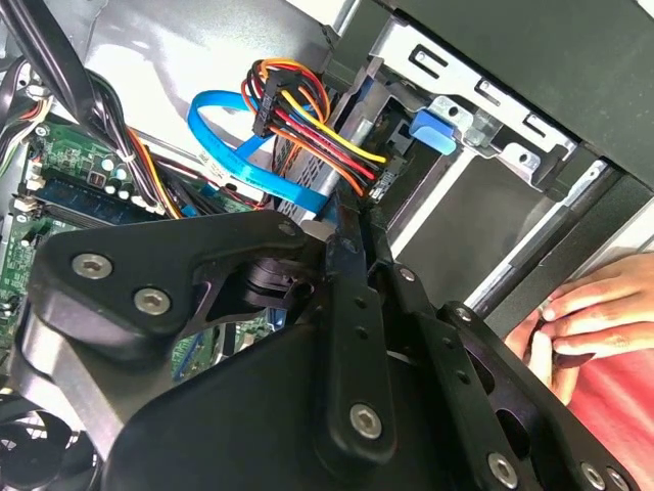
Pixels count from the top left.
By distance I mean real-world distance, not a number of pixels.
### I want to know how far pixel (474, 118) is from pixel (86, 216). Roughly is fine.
244 mm.

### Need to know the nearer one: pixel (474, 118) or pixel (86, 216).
Pixel (474, 118).

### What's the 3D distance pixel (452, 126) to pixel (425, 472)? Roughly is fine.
114 mm.

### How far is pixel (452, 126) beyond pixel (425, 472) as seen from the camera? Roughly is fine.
75 mm.

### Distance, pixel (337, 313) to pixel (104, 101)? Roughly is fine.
180 mm.

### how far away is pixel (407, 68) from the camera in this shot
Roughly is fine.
121 mm.

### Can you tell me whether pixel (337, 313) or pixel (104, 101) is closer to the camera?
Pixel (337, 313).

